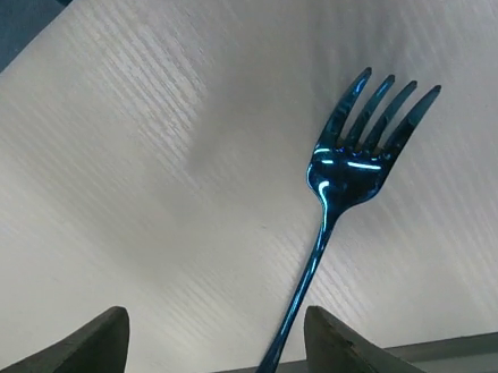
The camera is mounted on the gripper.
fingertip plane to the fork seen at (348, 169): 2.6 centimeters
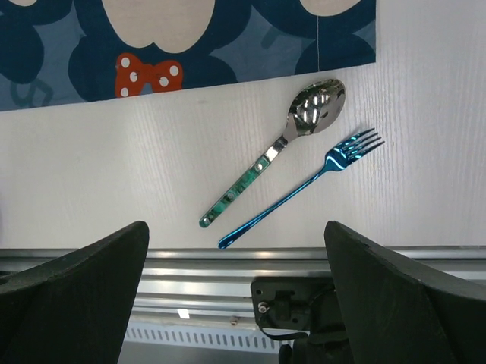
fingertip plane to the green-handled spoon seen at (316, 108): 14.0 centimeters
